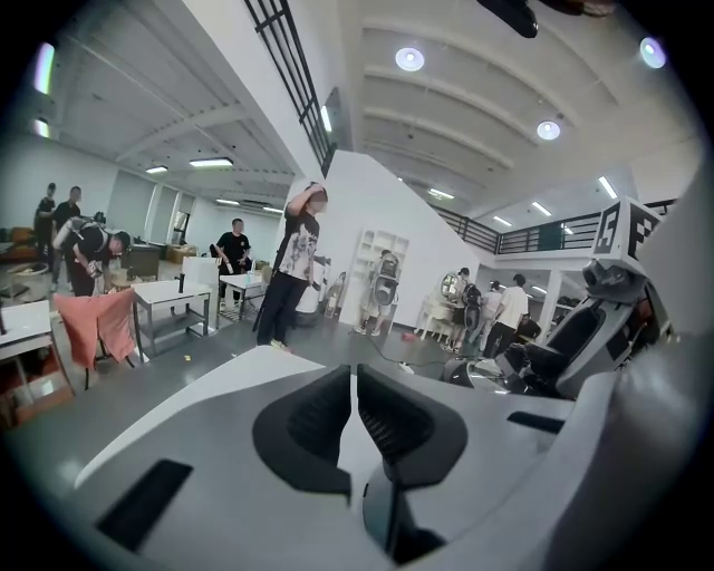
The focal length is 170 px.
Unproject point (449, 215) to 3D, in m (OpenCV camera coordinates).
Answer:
(3.355, -2.304, 5.380)

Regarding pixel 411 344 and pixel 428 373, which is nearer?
pixel 428 373

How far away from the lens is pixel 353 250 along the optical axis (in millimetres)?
3734

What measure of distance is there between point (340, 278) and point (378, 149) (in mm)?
6553

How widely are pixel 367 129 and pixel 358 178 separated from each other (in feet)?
12.984

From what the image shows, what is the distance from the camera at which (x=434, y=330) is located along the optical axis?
11.841 ft

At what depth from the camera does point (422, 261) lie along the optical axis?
12.191 feet

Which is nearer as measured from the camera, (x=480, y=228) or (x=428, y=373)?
(x=428, y=373)

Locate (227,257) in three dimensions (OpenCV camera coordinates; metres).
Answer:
(-2.206, -0.399, 2.504)

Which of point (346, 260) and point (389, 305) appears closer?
point (389, 305)

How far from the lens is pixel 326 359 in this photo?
6.061 feet

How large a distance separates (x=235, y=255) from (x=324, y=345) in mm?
2127

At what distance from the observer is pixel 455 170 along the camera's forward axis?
595.8 centimetres

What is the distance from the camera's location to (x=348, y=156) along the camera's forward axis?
12.068 ft

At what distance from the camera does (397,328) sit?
3.744 meters

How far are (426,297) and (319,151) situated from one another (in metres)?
4.289

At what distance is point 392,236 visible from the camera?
3.570 m

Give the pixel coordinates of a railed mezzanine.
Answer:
(524, 234)
